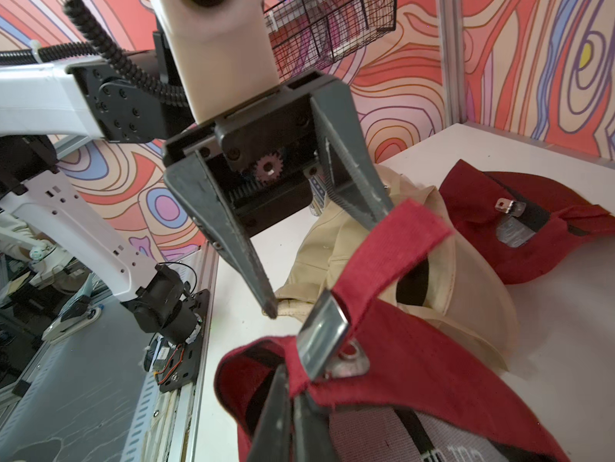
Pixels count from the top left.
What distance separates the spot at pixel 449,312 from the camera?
28.3cm
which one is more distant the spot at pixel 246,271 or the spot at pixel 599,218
the spot at pixel 599,218
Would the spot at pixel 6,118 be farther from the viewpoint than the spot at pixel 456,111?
no
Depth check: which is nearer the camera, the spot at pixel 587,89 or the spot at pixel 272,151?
the spot at pixel 272,151
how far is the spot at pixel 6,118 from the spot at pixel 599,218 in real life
67.8cm
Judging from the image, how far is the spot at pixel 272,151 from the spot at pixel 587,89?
57.9cm
